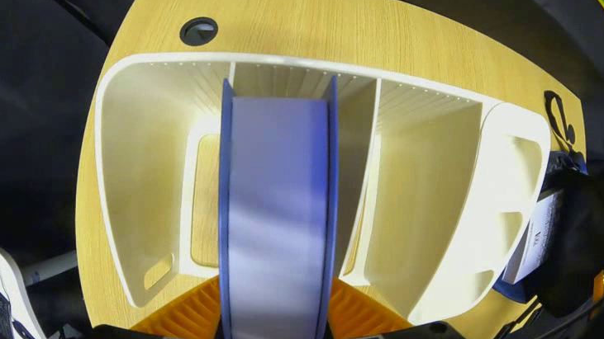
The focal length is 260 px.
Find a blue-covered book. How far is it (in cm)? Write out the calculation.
Pixel: (277, 236)
Edge pixels: (219, 244), (335, 244)
Apparent size = 335 - 219 = 116 px
Physical size ~ 4.5 cm
Distance from the camera = focal length * physical size / apparent size = 260 * 4.5 / 116 = 10.1 cm
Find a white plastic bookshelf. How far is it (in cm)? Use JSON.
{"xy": [145, 178], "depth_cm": 19.8}
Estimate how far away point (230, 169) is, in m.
0.100
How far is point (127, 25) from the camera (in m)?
0.296
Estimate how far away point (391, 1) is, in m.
0.315
